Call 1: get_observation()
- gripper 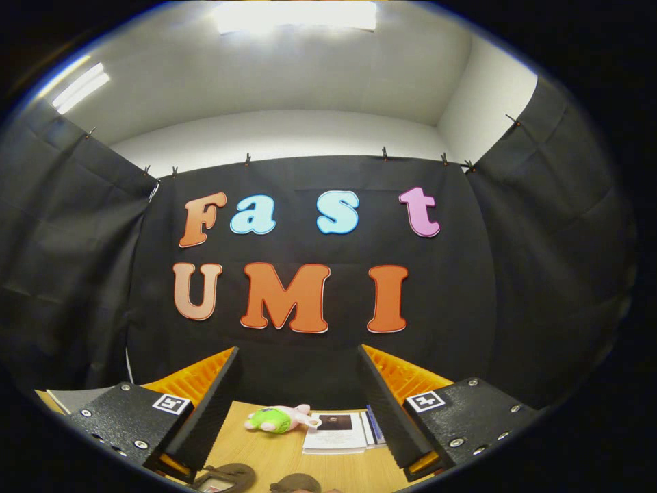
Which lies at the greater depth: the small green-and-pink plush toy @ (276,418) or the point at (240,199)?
It's the point at (240,199).
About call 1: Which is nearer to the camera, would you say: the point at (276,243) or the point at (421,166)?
Closer: the point at (276,243)
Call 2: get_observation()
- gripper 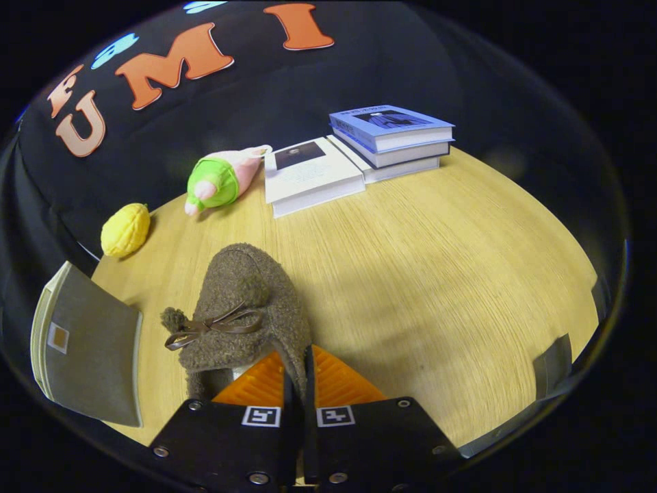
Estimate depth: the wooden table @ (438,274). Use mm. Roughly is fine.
Its depth is about 219 mm.
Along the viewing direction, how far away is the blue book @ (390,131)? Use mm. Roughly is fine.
Roughly 294 mm.
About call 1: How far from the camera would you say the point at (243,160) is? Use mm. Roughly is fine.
The point at (243,160) sits about 1292 mm away.
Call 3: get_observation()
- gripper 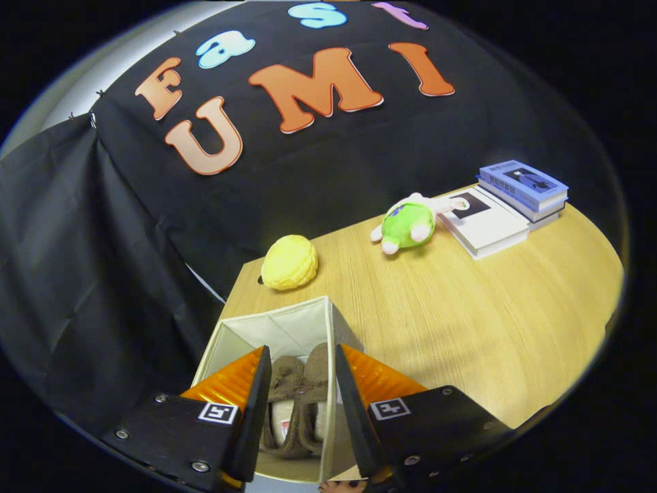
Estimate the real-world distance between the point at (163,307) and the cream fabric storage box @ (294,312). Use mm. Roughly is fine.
~772 mm
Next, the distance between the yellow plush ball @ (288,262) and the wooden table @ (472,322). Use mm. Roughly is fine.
About 434 mm, straight-line.
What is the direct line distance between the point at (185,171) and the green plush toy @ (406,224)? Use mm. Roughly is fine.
Looks like 807 mm.
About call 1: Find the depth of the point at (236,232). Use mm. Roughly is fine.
I'd estimate 1004 mm.
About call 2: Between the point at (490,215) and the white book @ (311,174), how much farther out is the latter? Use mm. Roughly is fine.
Something like 112 mm.
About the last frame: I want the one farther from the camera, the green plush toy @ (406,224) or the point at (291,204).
The point at (291,204) is farther.
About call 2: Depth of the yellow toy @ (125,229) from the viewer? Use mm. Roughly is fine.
385 mm from the camera.
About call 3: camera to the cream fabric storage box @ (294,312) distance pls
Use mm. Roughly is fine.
The cream fabric storage box @ (294,312) sits about 275 mm away.
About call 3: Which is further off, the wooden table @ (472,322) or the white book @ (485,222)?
That would be the white book.
